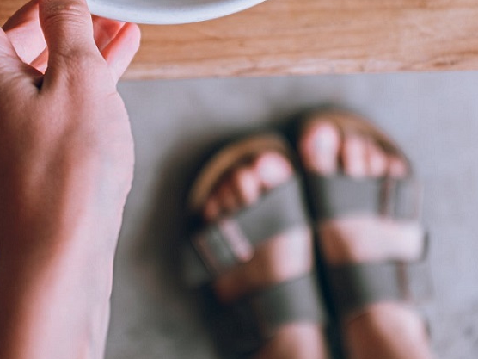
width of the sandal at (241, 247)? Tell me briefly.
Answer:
The sandal at (241, 247): about 0.096m.
